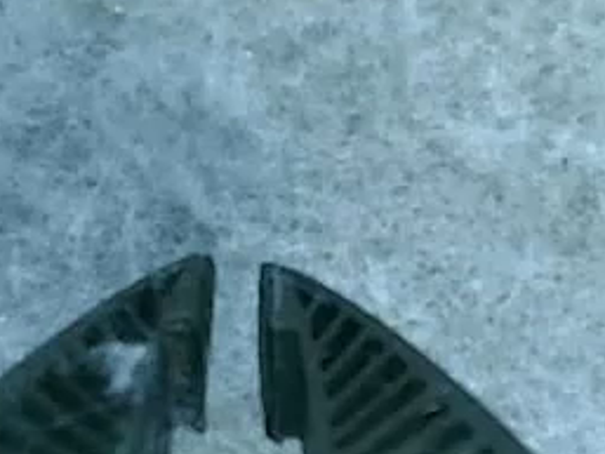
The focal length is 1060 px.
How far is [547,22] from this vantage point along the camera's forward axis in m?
0.139

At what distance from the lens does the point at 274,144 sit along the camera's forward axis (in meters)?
0.135

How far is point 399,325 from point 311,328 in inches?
0.95

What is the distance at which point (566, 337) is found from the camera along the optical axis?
0.458 feet

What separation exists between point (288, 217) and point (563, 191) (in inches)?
1.43

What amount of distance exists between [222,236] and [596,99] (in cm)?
5.3

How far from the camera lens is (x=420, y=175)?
0.137 m

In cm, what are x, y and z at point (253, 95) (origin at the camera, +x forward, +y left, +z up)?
(13.5, 0.6, 1.7)

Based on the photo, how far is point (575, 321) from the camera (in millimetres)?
140

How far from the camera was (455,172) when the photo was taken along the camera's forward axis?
5.43 inches

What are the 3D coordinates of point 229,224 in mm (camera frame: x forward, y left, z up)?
(135, 9, 0)

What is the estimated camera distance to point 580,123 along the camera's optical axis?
0.457 feet

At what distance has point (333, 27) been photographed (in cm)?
13.6

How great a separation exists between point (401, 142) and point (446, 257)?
1.6 centimetres

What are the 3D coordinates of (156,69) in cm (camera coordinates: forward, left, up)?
(13.4, 1.9, 2.0)

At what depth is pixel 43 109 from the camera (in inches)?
5.23

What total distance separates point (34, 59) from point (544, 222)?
0.069 metres
